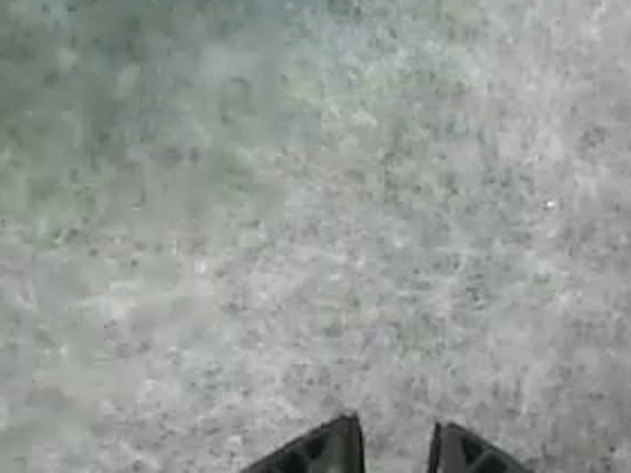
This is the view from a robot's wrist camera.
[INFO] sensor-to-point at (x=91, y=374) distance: 14 centimeters
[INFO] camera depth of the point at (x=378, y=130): 14 centimeters
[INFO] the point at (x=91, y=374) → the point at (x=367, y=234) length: 4 centimeters
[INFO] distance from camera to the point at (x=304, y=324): 14 centimeters
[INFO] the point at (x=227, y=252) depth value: 14 centimeters
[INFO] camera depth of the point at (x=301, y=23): 14 centimeters
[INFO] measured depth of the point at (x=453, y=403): 14 centimeters
